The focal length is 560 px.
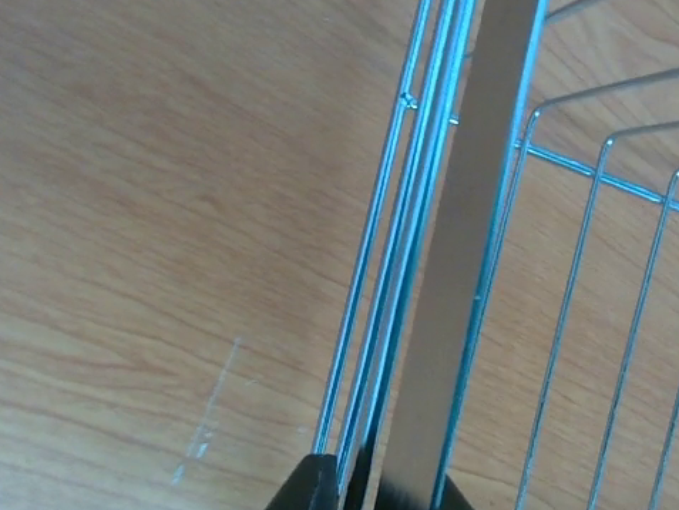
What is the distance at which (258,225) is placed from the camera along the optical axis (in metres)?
0.170

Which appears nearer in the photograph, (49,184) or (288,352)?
(49,184)

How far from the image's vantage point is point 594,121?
209 mm

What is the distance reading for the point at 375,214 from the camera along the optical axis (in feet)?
0.591

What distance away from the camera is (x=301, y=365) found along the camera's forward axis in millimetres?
174

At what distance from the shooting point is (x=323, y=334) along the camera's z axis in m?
0.176

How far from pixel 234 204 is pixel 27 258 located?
5.7cm

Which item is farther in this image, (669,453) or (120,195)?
(669,453)

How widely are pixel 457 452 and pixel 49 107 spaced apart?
166 mm

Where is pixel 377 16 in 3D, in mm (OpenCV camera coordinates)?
(12, -76, 182)

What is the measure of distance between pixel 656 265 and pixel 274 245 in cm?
15.6

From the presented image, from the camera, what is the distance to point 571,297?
0.678ft

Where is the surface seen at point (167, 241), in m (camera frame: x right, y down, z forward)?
(-0.049, -0.004, 0.162)

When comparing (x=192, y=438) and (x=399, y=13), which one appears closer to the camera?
(x=192, y=438)

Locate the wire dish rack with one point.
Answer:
[460, 230]

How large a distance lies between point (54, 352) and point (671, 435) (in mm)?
232

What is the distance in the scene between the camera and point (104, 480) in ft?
0.513

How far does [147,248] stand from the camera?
0.527 ft
